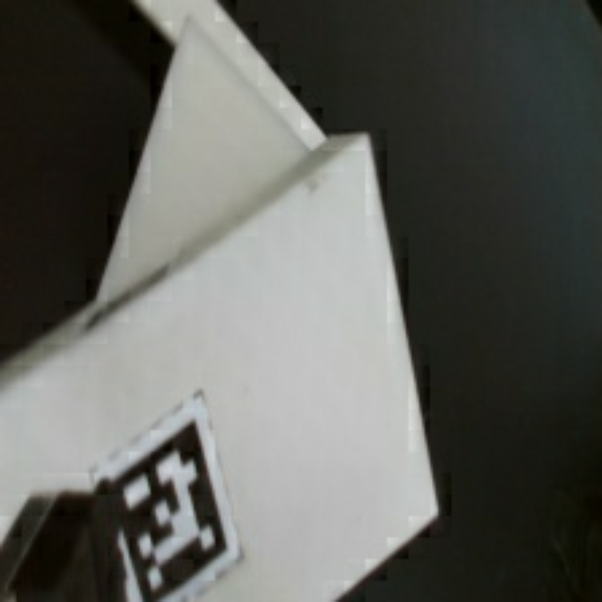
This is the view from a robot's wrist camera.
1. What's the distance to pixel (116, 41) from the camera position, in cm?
23.1
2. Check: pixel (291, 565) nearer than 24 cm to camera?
Yes.
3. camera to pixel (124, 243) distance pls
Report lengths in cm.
11.5
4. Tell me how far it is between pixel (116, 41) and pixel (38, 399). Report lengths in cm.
17.7
